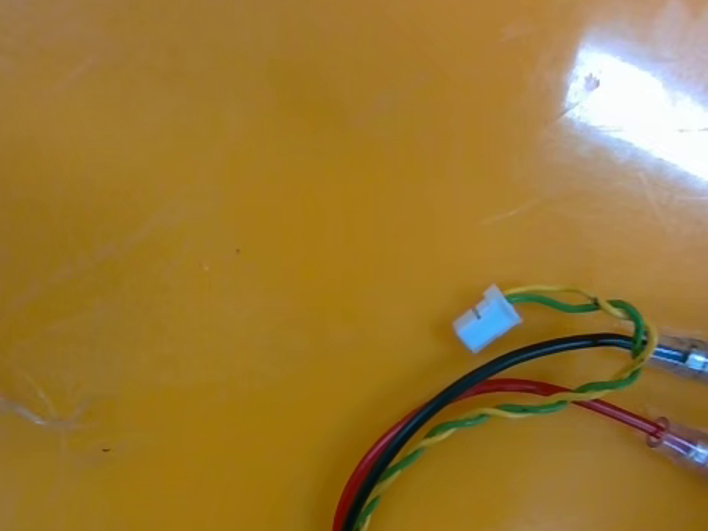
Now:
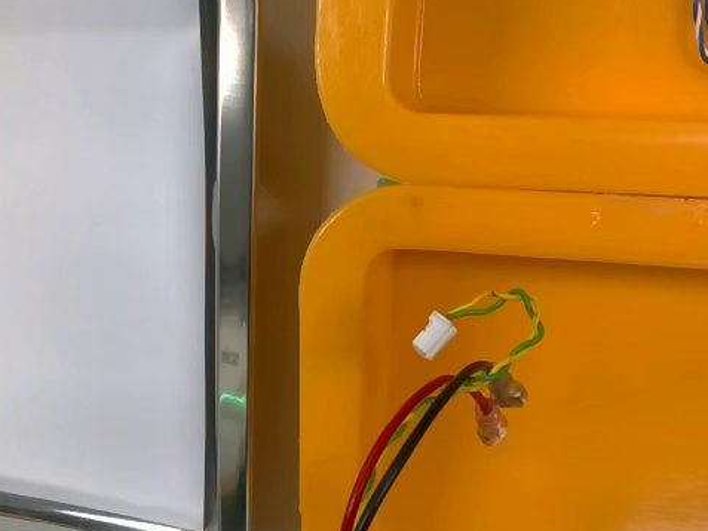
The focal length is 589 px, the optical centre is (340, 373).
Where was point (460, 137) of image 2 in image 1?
out of view
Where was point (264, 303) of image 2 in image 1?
out of view
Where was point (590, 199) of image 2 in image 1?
out of view
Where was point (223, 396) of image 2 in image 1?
out of view
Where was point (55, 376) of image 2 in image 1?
out of view
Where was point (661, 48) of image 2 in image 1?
out of view
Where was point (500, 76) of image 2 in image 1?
out of view
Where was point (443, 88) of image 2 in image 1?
out of view
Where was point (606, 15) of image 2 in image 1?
out of view
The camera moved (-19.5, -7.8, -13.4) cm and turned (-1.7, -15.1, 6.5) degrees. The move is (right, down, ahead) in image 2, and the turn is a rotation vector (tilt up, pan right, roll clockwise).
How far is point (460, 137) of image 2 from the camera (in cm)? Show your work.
Same point in image 1: out of view, so can't triangulate
Estimated depth ~ 13.0 cm
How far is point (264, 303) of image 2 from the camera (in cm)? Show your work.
Same point in image 1: out of view, so can't triangulate
Estimated depth ~ 22.3 cm
